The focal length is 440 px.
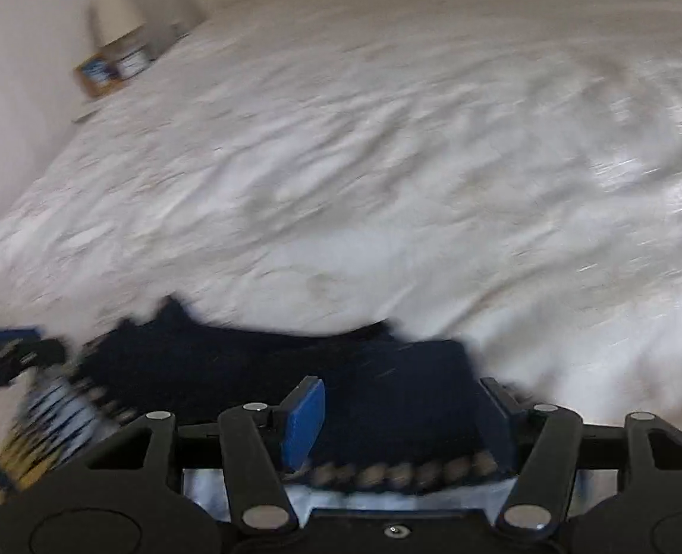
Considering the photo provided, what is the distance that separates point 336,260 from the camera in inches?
13.60

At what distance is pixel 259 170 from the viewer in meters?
0.481

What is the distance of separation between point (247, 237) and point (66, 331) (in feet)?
0.728

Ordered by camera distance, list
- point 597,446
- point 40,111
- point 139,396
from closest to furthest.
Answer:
point 597,446 → point 139,396 → point 40,111

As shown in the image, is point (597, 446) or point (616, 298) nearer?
point (597, 446)

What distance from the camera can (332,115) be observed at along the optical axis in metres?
0.523

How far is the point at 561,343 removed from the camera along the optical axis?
236mm

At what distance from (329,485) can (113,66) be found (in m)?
1.542

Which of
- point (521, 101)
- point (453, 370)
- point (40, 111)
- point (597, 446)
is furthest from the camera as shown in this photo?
point (40, 111)

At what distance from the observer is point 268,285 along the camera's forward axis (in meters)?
0.347

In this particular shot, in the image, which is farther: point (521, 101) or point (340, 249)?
point (521, 101)

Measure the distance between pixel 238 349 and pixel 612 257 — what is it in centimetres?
27.0

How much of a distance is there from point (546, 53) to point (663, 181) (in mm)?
324

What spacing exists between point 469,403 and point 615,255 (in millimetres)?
154

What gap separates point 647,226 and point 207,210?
418 millimetres

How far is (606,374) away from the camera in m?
0.211

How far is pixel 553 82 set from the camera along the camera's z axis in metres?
0.455

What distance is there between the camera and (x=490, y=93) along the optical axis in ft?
1.536

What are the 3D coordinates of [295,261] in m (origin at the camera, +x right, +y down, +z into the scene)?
(-0.037, -0.012, 0.360)

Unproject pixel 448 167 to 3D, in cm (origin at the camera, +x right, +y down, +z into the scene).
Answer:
(9.6, -10.0, 38.5)

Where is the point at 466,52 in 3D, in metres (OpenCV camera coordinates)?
(0.172, -0.328, 0.565)

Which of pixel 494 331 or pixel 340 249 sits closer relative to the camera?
pixel 494 331

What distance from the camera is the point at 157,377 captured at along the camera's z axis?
0.299 metres
